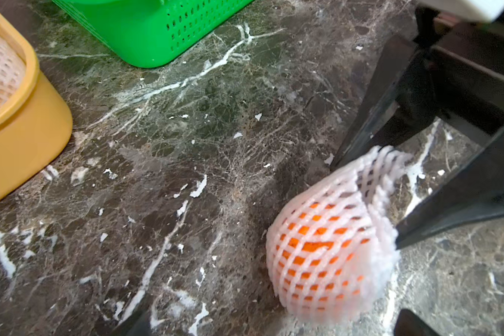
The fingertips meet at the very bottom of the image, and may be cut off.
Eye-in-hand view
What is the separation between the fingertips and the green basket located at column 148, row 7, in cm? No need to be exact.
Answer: 22 centimetres
